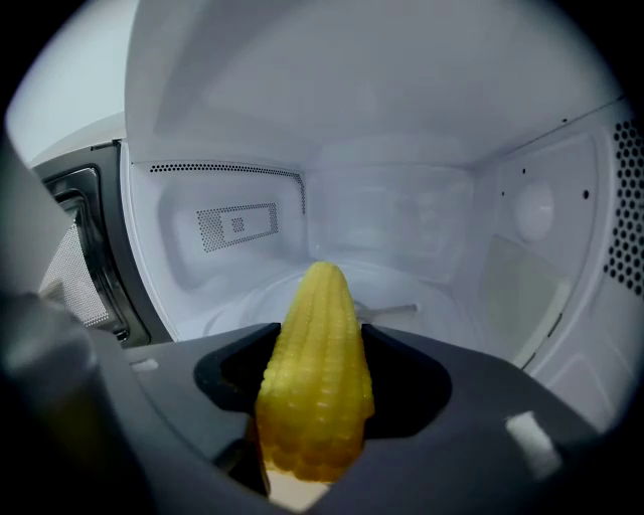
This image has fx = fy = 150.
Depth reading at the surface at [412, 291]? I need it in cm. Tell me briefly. Close to 18.4 cm.
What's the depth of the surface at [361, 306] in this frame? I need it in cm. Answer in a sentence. It's about 17.2 cm away.
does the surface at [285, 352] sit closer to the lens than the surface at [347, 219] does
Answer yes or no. Yes.
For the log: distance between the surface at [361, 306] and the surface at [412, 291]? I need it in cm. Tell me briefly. roughly 7.6 cm
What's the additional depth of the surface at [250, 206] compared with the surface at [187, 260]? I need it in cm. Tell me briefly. Close to 8.3 cm.
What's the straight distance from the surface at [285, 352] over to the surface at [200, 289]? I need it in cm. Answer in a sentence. My estimate is 16.0 cm.
